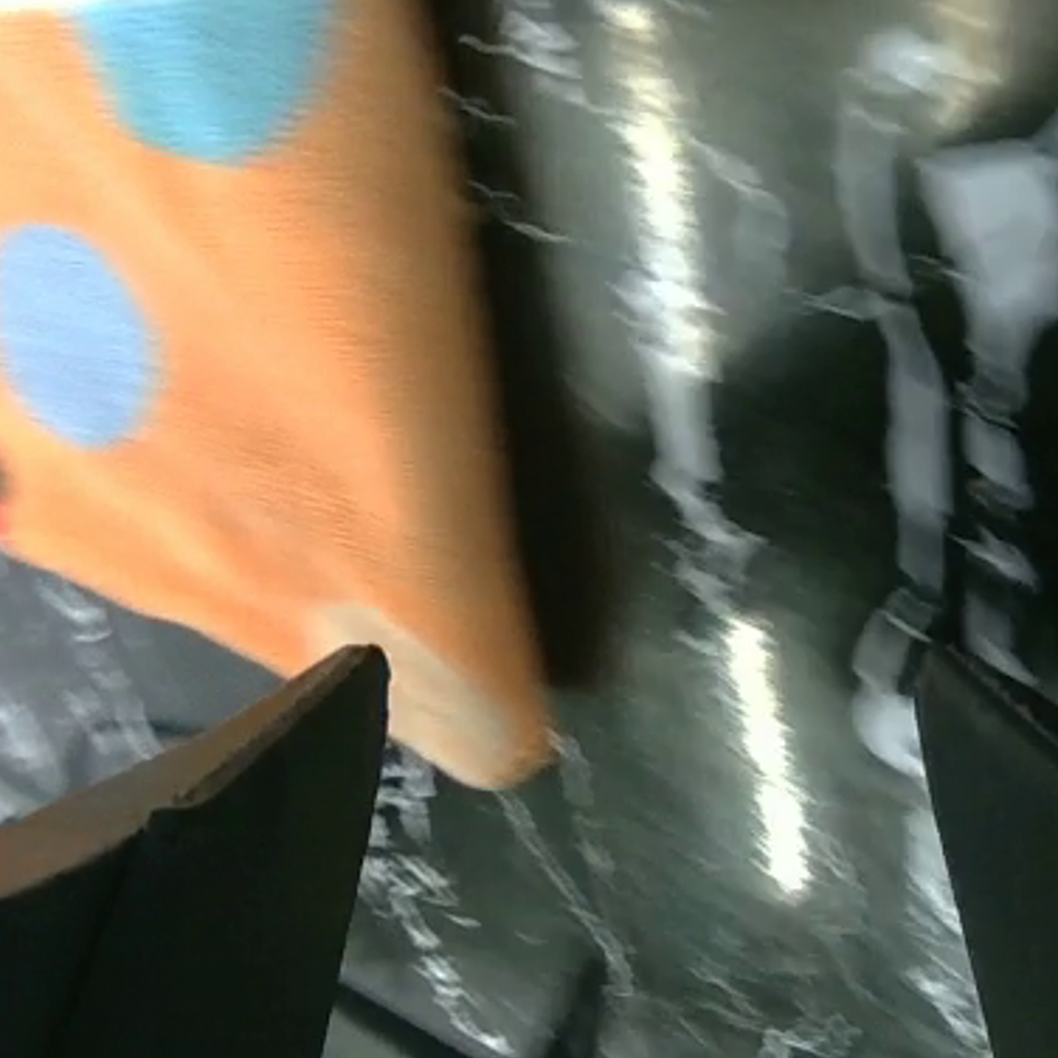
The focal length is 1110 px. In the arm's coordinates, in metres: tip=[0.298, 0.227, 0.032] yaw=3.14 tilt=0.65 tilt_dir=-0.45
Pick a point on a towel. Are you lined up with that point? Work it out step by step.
Towel: pixel (116, 251)
Going straight down, the gripper lands at: (738, 584)
Gap right in the picture ≈ -0.101 m
Gap up in the picture ≈ 0.039 m
Picture right, in the arm's axes = (cos(yaw), sin(yaw)) = (cos(3.14), sin(3.14)) = (-1.000, 0.002)
Picture up, in the arm's axes = (-sin(yaw), cos(yaw)) = (-0.002, -1.000)
Move = gap right × picture right + gap up × picture up = -0.101 × (-1.000, 0.002) + 0.039 × (-0.002, -1.000) = (0.101, -0.039) m
Goal = tip + move = (0.298, 0.227) + (0.101, -0.039) = (0.399, 0.188) m
Length of the move = √(0.101² + (-0.039)²) = 0.108 m
Lined up (within 0.02 m)? 0.108 ≥ 0.02, so no
